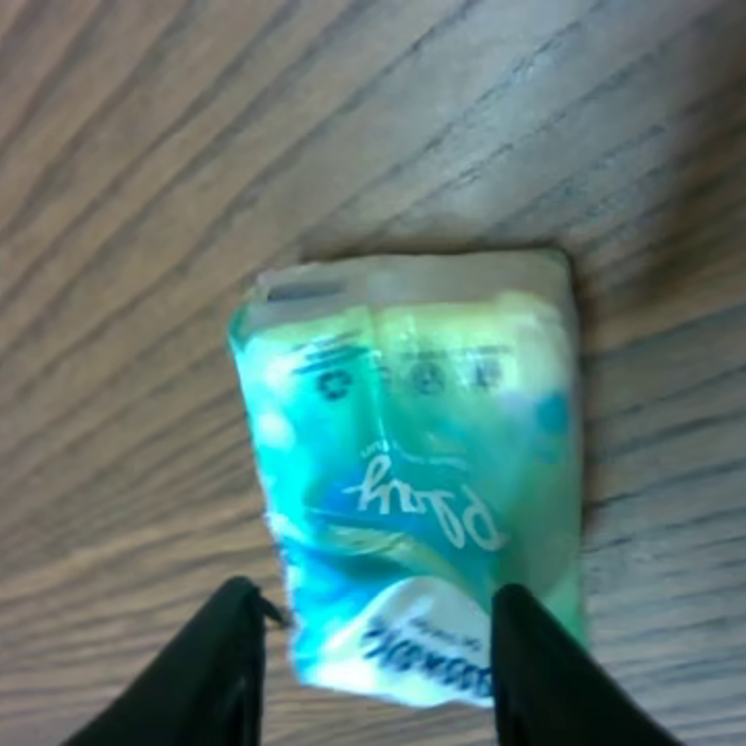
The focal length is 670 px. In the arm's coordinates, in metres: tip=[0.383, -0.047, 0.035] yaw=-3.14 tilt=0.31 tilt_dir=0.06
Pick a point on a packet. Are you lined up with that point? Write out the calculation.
Packet: pixel (407, 351)
Spot straight below the gripper: (407, 583)
Error right in the image ≈ -0.004 m
Error up in the image ≈ 0.033 m
Image right, in the arm's axes = (cos(yaw), sin(yaw)) = (cos(-3.14), sin(-3.14)) = (-1.000, -0.002)
Image up, in the arm's axes = (-sin(yaw), cos(yaw)) = (0.002, -1.000)
Move = error right × image right + error up × image up = -0.004 × (-1.000, -0.002) + 0.033 × (0.002, -1.000) = (0.004, -0.033) m
Goal = tip + move = (0.383, -0.047) + (0.004, -0.033) = (0.387, -0.080) m
Length of the move = √(0.004² + (-0.033)²) = 0.033 m
Lined up (within 0.02 m)? 0.033 ≥ 0.02, so no
